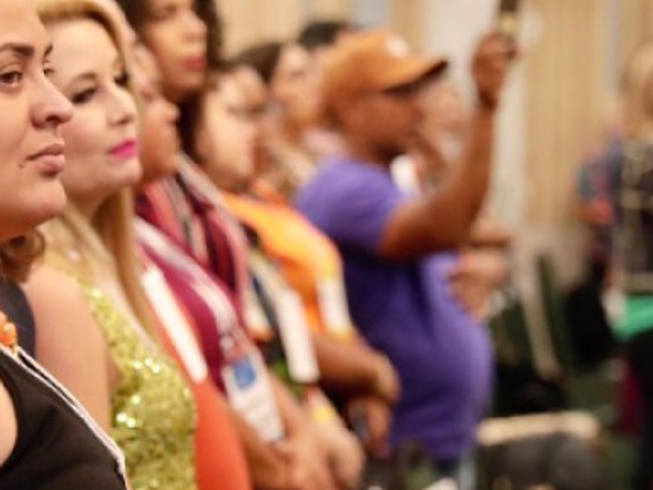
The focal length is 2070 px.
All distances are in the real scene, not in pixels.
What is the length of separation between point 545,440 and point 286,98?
1485mm

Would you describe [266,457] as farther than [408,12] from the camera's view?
No

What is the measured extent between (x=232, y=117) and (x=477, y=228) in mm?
2910

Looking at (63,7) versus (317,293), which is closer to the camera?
(63,7)

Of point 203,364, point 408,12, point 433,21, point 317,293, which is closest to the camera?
point 203,364

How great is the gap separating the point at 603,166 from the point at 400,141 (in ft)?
14.0

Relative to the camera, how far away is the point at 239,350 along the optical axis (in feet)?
10.5

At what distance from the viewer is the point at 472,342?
16.5 feet

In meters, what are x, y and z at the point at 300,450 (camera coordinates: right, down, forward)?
(-0.04, 0.34, 3.37)

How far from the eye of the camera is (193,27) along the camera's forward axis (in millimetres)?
3433

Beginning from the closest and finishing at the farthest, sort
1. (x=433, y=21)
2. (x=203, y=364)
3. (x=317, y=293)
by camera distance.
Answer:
(x=203, y=364) → (x=317, y=293) → (x=433, y=21)

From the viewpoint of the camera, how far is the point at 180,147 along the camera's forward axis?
146 inches

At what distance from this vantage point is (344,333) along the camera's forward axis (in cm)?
451

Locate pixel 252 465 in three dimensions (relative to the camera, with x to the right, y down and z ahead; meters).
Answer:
(-0.11, 0.34, 3.18)

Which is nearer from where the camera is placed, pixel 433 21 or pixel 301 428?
pixel 301 428

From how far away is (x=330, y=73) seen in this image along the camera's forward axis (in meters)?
5.08

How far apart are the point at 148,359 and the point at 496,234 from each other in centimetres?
492

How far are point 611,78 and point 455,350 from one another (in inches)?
231

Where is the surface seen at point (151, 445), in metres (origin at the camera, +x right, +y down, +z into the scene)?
(-0.21, 0.24, 2.50)

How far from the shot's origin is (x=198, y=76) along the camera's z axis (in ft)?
11.3

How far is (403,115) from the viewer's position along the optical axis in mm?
4967

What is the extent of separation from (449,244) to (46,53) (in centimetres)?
272

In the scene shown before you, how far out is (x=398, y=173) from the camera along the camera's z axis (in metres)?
6.39
